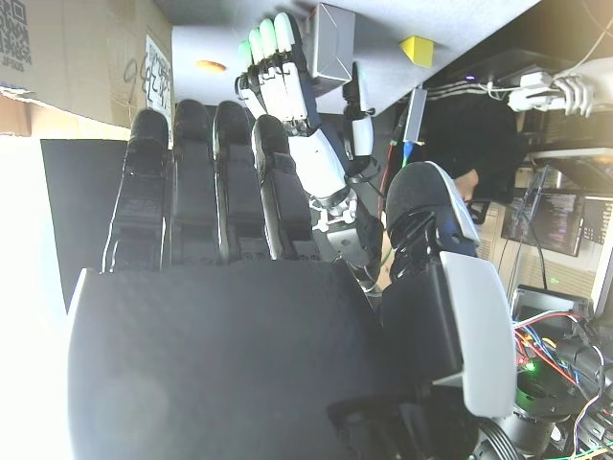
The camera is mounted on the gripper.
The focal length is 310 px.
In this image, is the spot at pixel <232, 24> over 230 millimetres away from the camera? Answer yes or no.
yes

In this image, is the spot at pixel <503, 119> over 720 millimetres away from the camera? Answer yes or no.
yes

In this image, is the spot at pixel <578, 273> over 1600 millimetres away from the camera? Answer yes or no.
yes

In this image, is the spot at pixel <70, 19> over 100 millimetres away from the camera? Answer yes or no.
yes

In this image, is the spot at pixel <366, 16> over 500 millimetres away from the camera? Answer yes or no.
no

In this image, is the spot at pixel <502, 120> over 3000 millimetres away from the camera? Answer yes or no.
no

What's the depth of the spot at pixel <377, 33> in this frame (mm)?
about 350 millimetres

